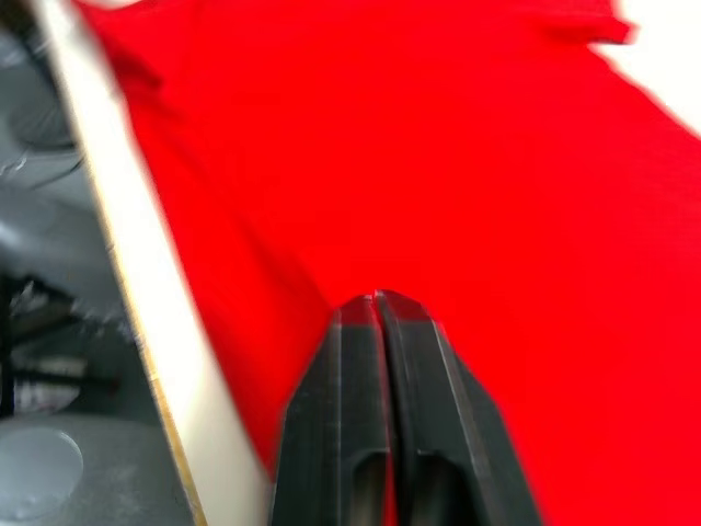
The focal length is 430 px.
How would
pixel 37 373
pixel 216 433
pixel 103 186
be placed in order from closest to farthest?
pixel 216 433 < pixel 103 186 < pixel 37 373

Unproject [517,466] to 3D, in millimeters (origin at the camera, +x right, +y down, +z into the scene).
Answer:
(21, 27, 56)

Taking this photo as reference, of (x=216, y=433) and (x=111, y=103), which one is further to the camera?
(x=111, y=103)

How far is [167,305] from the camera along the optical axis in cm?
16.0

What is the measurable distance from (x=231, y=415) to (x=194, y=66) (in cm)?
18.6

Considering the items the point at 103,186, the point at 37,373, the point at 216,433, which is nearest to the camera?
the point at 216,433

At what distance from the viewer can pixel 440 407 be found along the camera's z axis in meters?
0.061

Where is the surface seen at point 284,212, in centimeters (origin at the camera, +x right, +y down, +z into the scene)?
(-2.8, -2.0, 17.9)

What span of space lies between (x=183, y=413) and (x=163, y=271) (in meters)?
0.057

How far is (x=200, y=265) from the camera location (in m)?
0.160

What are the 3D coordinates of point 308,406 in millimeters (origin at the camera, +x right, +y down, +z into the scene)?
(-6, 21, 61)

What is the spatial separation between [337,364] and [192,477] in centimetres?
9.2

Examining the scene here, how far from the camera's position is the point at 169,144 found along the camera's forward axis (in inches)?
7.78

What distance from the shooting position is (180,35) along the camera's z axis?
24.3cm

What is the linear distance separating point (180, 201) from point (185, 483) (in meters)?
0.107

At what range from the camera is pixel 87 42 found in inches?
9.61

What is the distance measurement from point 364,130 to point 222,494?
16.1cm

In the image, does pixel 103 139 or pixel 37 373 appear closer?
pixel 103 139

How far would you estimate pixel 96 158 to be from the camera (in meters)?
0.198

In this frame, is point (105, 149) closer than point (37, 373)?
Yes

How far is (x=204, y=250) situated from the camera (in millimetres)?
164

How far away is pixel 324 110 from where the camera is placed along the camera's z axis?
21.6 cm

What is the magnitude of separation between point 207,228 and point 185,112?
0.079 meters
